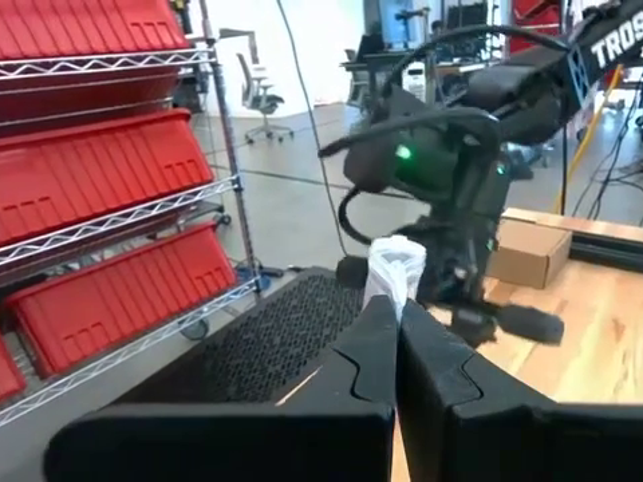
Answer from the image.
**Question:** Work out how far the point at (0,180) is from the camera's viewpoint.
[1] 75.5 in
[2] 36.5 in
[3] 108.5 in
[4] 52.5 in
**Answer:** 2

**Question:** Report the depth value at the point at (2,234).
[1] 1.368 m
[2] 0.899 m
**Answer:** 2

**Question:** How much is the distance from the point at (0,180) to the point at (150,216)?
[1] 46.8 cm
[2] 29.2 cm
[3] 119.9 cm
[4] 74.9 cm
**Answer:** 2

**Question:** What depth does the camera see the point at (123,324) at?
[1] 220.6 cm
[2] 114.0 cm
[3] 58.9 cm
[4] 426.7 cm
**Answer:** 2

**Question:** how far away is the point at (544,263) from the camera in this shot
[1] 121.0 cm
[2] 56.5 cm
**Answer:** 2

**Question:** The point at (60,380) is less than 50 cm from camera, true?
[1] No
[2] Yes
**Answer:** 1

